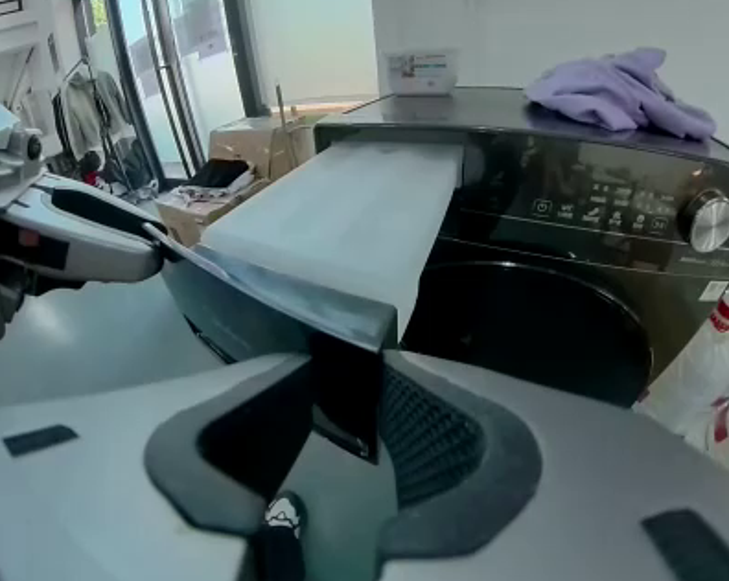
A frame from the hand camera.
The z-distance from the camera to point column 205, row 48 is 1.23 metres.
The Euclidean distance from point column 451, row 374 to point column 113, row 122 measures 3.21 metres.
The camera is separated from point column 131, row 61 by 1.45 metres.
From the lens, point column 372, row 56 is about 1.01 metres away.
